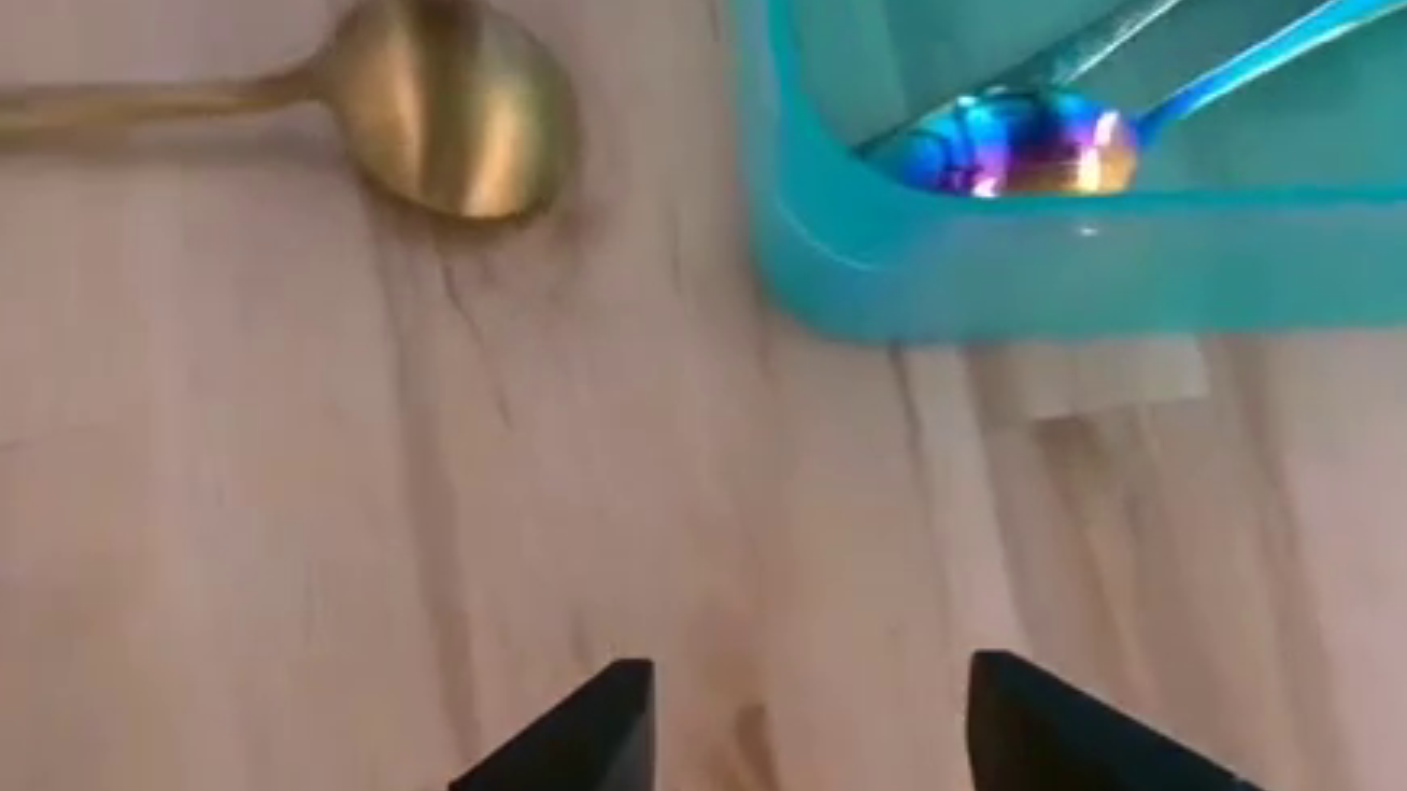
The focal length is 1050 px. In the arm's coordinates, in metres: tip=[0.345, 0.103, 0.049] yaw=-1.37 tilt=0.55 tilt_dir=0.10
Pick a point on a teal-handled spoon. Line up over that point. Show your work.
Teal-handled spoon: pixel (1024, 137)
Where the gripper would land: (760, 704)
Gap right in the picture ≈ 0.045 m
Gap up in the picture ≈ 0.095 m
Picture right, in the arm's axes = (cos(yaw), sin(yaw)) = (cos(-1.37), sin(-1.37)) = (0.199, -0.980)
Picture up, in the arm's axes = (-sin(yaw), cos(yaw)) = (0.980, 0.199)
Move = gap right × picture right + gap up × picture up = 0.045 × (0.199, -0.980) + 0.095 × (0.980, 0.199) = (0.102, -0.025) m
Goal = tip + move = (0.345, 0.103) + (0.102, -0.025) = (0.447, 0.078) m
Length of the move = √(0.102² + (-0.025)²) = 0.105 m
Lined up before the move (within 0.02 m)? 0.105 ≥ 0.02, so no
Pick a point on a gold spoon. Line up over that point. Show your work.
Gold spoon: pixel (434, 79)
Where the gripper would land: (760, 704)
Gap right in the picture ≈ -0.055 m
Gap up in the picture ≈ 0.102 m
Picture right, in the arm's axes = (cos(yaw), sin(yaw)) = (cos(-1.37), sin(-1.37)) = (0.199, -0.980)
Picture up, in the arm's axes = (-sin(yaw), cos(yaw)) = (0.980, 0.199)
Move = gap right × picture right + gap up × picture up = -0.055 × (0.199, -0.980) + 0.102 × (0.980, 0.199) = (0.089, 0.074) m
Goal = tip + move = (0.345, 0.103) + (0.089, 0.074) = (0.434, 0.177) m
Length of the move = √(0.089² + 0.074²) = 0.116 m
Lined up before the move (within 0.02 m)? 0.116 ≥ 0.02, so no
